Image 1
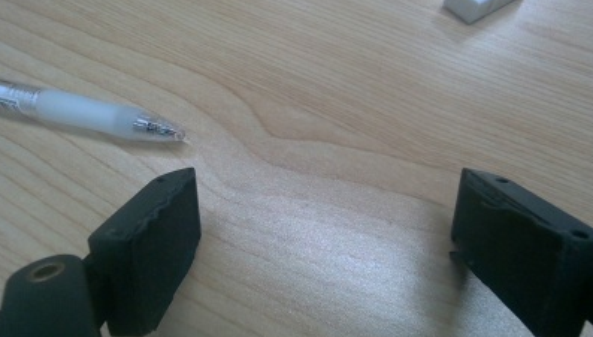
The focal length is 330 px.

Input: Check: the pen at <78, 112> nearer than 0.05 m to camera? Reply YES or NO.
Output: NO
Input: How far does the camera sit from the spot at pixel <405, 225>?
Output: 0.10 m
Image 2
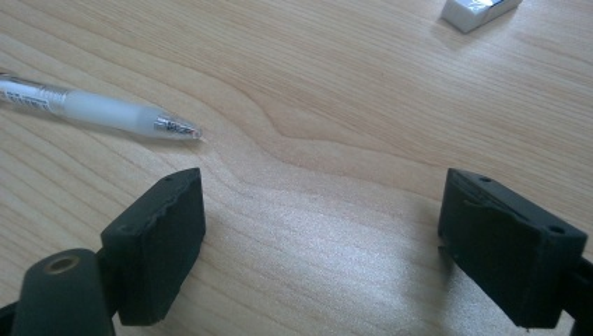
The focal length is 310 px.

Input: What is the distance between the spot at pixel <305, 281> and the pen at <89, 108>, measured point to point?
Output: 0.10 m
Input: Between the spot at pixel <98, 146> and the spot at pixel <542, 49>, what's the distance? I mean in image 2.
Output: 0.20 m
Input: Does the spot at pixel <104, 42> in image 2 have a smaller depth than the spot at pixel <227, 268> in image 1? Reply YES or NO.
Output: NO
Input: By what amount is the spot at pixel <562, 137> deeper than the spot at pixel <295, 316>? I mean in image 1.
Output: 0.03 m
